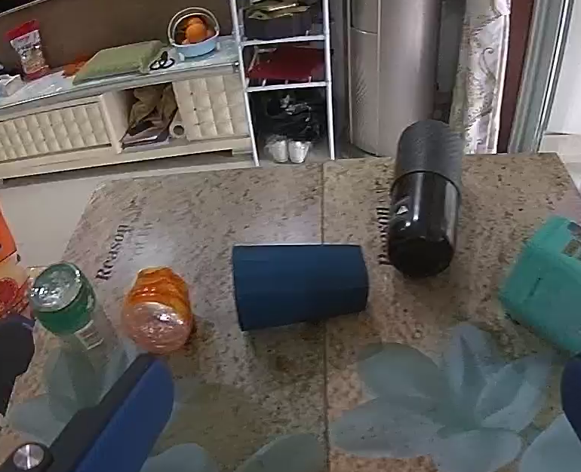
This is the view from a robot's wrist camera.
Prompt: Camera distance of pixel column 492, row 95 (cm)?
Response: Roughly 144 cm from the viewpoint.

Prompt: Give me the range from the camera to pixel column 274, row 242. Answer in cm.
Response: The depth is 50 cm.

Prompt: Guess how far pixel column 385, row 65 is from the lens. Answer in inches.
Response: It's about 60 in away.

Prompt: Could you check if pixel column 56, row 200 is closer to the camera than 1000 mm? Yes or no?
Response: no

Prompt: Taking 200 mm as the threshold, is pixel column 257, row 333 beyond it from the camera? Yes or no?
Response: yes

